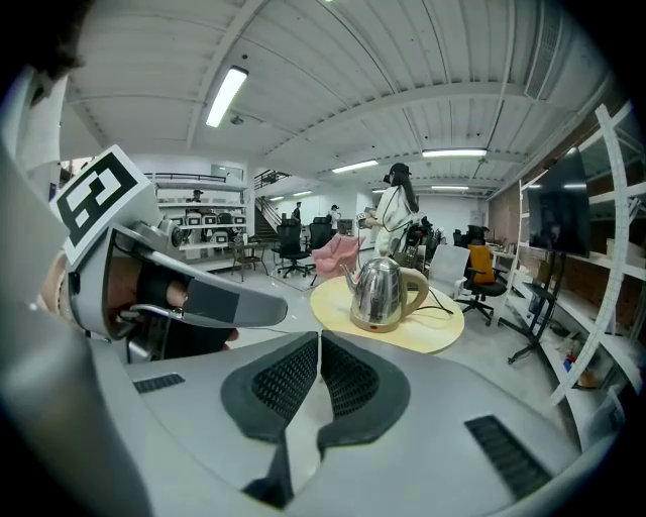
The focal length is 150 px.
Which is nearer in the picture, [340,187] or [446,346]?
[446,346]

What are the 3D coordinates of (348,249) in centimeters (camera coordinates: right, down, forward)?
(46.4, -10.4, 247.0)

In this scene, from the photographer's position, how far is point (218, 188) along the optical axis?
3067 mm

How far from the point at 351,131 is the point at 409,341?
3.45m

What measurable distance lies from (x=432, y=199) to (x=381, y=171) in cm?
212.0

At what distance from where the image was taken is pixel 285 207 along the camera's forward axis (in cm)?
564.3

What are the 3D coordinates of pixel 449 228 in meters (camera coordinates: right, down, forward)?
(4.421, -0.942, 4.273)

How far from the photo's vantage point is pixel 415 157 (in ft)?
9.77

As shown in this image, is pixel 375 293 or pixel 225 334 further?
pixel 375 293

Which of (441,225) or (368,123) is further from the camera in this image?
(441,225)

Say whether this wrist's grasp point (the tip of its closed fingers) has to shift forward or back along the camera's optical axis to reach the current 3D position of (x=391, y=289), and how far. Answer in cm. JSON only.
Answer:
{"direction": "forward", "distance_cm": 27.0}

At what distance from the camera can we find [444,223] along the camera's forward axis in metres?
4.37

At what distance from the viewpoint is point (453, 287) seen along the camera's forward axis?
1.42m

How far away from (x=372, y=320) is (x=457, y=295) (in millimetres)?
1587

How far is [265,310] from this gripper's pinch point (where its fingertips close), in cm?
3.6

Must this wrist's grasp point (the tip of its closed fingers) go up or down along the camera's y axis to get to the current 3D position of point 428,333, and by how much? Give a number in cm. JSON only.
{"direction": "down", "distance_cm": 16.1}

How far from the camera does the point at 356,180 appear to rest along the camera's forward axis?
15.824 ft

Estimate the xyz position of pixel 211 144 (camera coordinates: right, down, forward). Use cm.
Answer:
(-249.4, -255.5, 259.5)

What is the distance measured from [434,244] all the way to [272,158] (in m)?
5.10

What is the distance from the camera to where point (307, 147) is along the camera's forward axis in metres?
3.22

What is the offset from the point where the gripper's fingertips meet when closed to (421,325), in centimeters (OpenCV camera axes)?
(30.8, 15.4, 27.8)

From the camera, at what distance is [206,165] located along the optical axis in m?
4.28

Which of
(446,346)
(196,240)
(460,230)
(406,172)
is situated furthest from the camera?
(460,230)

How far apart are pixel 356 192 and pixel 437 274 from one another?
12.784 ft

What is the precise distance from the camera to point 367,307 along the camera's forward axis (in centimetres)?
39.4

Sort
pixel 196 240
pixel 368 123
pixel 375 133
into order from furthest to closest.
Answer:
pixel 196 240, pixel 375 133, pixel 368 123

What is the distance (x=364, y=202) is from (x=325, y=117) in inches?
129.42
